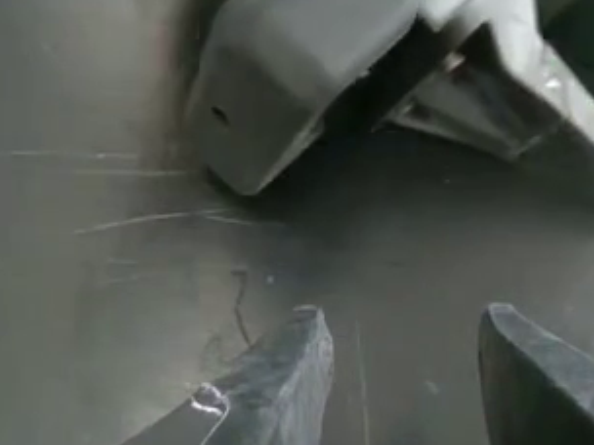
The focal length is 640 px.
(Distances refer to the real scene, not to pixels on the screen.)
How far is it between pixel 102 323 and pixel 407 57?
9.2 centimetres

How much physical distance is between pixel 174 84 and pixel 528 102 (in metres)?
0.10

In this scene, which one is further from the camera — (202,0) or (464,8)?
(202,0)

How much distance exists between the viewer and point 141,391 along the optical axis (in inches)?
5.54

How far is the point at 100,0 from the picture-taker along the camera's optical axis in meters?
0.20

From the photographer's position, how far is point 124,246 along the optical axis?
0.16 m

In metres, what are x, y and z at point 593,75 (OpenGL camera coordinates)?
(0.094, 0.047, -0.195)

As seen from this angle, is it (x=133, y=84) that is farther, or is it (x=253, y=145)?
(x=133, y=84)

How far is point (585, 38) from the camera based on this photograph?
0.19 m

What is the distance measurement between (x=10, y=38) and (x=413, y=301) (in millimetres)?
139

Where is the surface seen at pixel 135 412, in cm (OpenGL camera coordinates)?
(-3.4, -4.0, -13.8)

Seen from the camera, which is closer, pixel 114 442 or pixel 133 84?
pixel 114 442

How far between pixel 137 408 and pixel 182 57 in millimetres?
104

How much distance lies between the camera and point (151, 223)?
16.3 centimetres

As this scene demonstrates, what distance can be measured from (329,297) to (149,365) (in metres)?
0.04

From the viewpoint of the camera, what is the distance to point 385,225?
0.17m

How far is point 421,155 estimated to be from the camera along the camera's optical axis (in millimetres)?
177

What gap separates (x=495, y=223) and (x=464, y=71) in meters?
0.04

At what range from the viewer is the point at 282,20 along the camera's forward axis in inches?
4.79

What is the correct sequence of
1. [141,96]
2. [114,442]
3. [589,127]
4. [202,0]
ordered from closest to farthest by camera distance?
[114,442], [589,127], [141,96], [202,0]

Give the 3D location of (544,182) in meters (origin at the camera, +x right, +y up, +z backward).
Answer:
(0.069, 0.011, -0.174)

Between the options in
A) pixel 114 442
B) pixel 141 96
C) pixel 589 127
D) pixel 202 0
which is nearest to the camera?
pixel 114 442

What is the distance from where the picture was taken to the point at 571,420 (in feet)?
0.22
